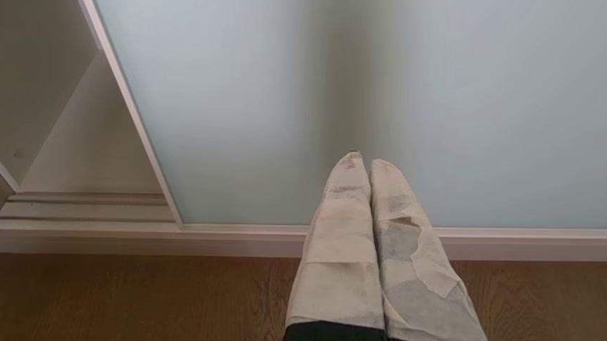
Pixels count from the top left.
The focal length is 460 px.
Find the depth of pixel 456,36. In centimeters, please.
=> Pixel 456,36 sits about 58.3 centimeters away.
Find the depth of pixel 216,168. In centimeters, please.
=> Pixel 216,168 sits about 78.3 centimeters away.
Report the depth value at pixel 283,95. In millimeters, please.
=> Looks like 662 millimeters.
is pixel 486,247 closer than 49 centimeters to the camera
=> Nope
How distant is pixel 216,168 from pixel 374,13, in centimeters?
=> They're about 37.0 centimeters apart.
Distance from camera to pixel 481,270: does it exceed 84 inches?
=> Nope
